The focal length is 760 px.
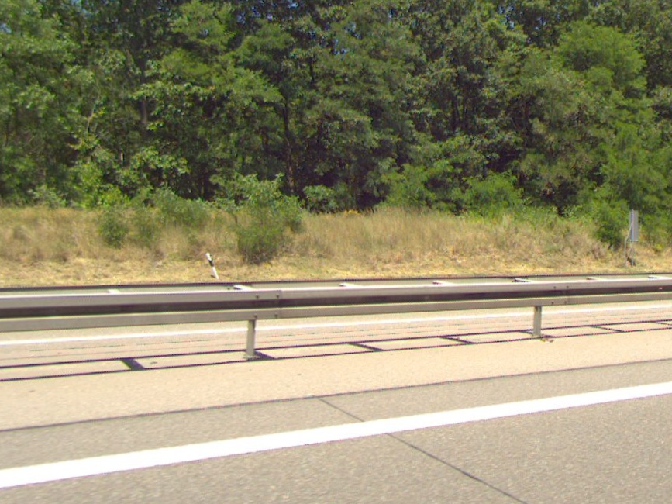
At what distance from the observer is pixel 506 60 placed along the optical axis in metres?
50.6

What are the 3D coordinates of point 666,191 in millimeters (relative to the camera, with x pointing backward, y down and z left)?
(-43390, -3352, -19425)

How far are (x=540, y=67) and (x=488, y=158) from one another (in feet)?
21.8

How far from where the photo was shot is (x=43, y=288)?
7.68 meters

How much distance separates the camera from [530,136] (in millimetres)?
51160

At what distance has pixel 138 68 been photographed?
41.1m

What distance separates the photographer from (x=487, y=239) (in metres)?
35.6

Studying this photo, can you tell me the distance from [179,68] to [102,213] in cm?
1474

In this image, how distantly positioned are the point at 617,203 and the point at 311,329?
3575 centimetres

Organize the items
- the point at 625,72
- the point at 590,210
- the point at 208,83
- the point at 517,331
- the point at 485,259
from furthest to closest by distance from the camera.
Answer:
1. the point at 625,72
2. the point at 590,210
3. the point at 208,83
4. the point at 485,259
5. the point at 517,331

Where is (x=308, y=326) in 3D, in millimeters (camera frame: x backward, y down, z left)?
(-10880, 1004, 371)

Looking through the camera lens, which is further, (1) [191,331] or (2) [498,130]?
(2) [498,130]

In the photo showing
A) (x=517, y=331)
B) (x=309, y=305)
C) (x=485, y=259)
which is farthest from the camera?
(x=485, y=259)

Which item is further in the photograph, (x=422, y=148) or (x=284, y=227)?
(x=422, y=148)

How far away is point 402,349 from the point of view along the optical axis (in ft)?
28.1

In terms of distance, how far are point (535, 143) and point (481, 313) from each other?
41.1m

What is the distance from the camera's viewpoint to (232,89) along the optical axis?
38078 millimetres

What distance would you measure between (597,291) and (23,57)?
112 ft

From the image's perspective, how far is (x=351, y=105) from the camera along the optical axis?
3876 cm

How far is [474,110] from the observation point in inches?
1929

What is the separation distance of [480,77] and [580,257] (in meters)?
16.2

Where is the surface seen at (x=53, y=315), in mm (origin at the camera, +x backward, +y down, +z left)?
(-7016, 537, 2490)
